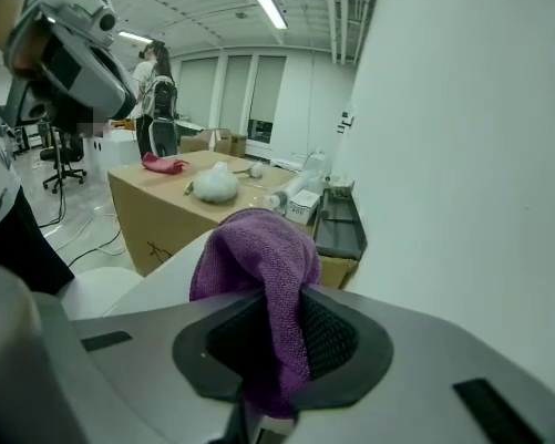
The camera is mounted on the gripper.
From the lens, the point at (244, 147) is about 3.58 metres away.
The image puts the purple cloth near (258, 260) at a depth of 0.10 metres.
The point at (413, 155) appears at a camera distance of 0.18 metres.
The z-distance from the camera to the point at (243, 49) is 2.90 metres.
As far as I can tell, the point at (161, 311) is 0.06 metres from the camera.
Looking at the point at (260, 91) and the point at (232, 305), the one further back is the point at (260, 91).
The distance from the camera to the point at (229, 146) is 3.23 metres.
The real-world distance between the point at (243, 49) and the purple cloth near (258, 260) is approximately 5.27 metres.
